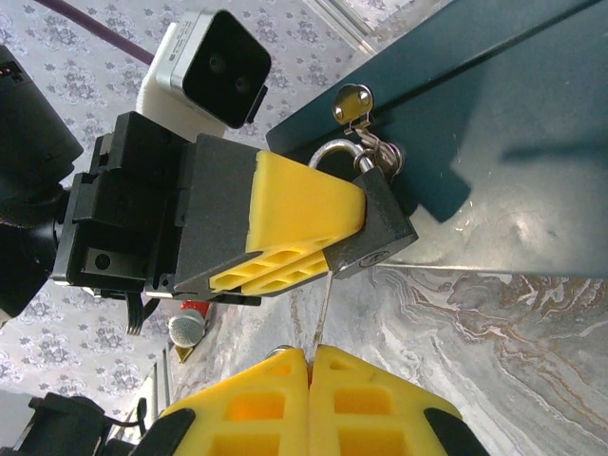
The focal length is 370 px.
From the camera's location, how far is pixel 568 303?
0.163 metres

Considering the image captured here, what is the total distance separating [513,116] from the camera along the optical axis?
0.289 feet

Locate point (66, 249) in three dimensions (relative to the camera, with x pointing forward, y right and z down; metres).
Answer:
(0.130, -0.085, 0.007)

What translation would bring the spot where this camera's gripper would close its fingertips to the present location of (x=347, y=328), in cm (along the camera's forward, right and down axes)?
(18.8, 3.1, 4.0)

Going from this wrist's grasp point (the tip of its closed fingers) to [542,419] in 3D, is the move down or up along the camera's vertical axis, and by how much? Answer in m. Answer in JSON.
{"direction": "down", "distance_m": 0.041}

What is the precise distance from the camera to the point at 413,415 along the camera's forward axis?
2.41 inches

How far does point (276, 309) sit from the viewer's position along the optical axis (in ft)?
1.300

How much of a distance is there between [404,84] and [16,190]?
0.586 feet

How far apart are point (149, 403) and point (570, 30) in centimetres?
67.2

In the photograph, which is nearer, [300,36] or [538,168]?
[538,168]

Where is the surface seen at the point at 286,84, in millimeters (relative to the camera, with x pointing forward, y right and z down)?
(736, -38, -287)

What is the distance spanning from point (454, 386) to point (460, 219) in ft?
0.382

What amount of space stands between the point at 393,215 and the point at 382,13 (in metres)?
0.720

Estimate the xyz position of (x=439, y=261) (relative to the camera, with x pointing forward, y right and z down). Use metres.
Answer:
(0.118, 0.043, 0.011)

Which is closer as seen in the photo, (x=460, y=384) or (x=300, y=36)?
(x=460, y=384)

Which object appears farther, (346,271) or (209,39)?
(209,39)

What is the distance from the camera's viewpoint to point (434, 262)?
12.0 cm

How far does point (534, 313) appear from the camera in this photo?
6.80 inches

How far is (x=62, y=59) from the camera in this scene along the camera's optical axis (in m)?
0.595

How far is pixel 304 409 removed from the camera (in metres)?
0.064

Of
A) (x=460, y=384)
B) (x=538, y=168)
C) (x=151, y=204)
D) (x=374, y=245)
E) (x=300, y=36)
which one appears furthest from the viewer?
(x=300, y=36)

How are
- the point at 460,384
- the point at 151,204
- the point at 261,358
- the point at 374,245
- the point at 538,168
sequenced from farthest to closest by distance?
the point at 261,358, the point at 460,384, the point at 151,204, the point at 374,245, the point at 538,168

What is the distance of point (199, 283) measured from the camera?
13.2 cm

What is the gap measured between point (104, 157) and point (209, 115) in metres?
0.055

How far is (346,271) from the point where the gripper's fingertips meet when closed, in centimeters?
4.2

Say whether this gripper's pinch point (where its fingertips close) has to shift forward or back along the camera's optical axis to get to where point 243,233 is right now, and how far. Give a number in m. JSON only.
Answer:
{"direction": "forward", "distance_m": 0.024}
